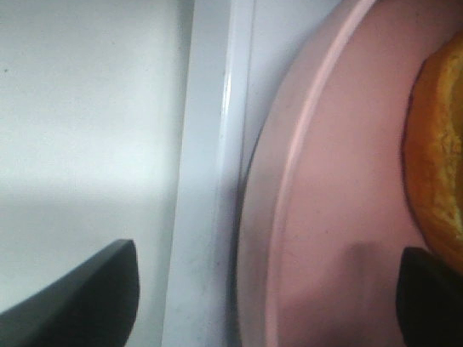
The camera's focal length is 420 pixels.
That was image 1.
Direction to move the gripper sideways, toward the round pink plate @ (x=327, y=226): right.
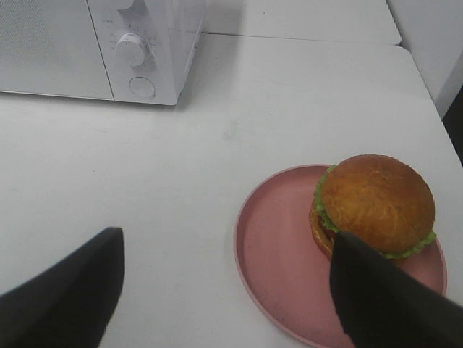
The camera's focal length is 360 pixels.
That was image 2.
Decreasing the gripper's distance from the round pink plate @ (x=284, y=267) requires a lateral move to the right.
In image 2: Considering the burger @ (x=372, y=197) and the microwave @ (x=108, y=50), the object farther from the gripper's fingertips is the microwave.
